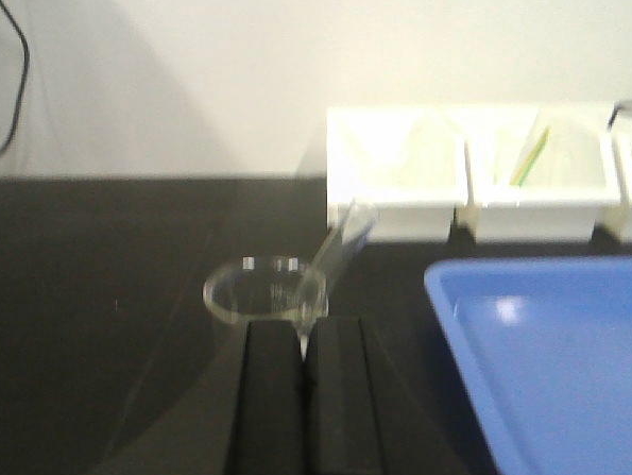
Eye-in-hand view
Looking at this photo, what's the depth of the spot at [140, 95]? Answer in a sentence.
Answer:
It's 31.8 inches away.
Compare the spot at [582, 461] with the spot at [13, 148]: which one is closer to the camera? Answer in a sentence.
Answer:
The nearer one is the spot at [582, 461].
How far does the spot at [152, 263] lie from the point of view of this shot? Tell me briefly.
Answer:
Roughly 22.7 inches.
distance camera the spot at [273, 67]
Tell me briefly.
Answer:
Estimated at 31.0 inches.
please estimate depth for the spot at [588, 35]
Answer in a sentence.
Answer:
It's about 30.1 inches away.
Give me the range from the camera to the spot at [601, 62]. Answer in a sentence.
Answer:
It's about 30.7 inches away.
